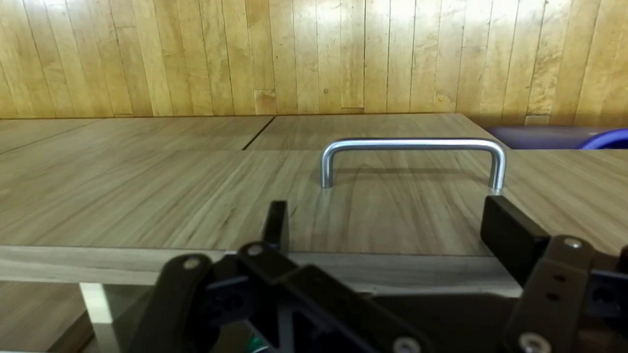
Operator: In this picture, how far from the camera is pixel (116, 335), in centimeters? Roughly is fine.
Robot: It's 22 centimeters away.
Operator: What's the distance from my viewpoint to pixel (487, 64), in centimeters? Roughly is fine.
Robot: Pixel (487, 64) sits about 85 centimeters away.
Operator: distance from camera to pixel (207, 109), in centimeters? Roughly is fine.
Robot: 97 centimeters, roughly.
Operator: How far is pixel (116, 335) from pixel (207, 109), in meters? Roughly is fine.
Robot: 0.82 meters or so.
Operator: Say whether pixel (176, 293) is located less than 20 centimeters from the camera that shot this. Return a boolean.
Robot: True
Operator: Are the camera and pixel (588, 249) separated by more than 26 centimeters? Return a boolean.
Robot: False
